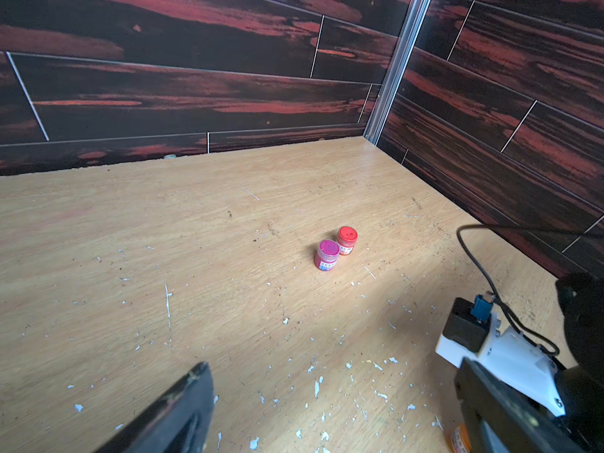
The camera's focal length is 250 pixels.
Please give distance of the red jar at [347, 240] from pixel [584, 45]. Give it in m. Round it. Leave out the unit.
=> 0.54
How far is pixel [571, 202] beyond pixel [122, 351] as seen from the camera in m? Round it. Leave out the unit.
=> 0.19
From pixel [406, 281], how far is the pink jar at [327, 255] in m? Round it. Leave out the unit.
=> 0.15
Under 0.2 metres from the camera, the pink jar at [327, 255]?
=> no
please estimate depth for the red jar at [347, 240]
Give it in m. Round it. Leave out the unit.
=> 0.40
